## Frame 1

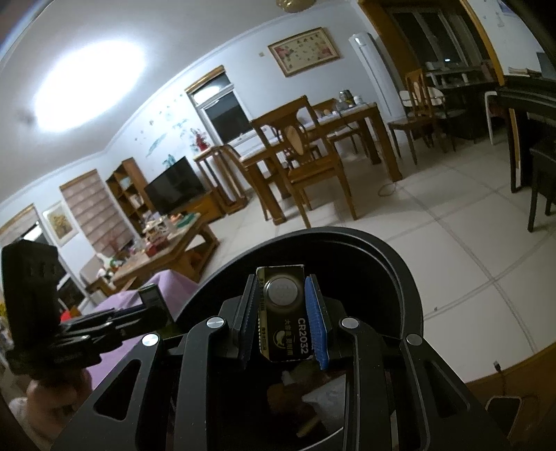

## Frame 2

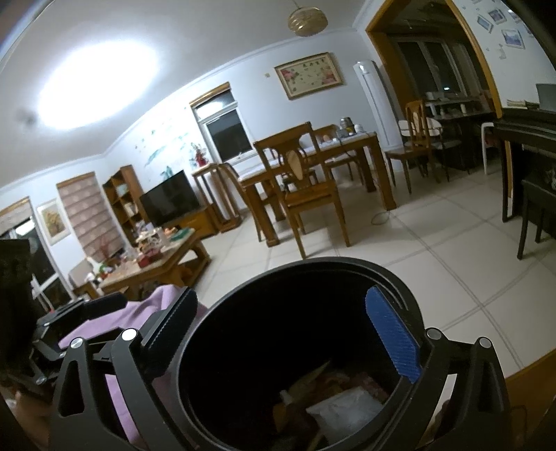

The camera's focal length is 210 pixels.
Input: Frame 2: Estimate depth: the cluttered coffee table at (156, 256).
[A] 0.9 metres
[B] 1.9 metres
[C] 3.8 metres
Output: [B] 1.9 metres
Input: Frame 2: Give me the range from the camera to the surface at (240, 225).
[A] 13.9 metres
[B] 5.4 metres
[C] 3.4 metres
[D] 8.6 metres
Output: [C] 3.4 metres
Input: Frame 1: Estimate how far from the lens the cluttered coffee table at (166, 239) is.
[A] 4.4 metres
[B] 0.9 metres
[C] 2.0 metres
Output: [C] 2.0 metres
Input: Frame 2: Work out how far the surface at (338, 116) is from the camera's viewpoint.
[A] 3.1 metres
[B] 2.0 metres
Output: [A] 3.1 metres
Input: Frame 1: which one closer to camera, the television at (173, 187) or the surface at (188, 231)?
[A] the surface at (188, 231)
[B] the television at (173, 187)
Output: [A] the surface at (188, 231)
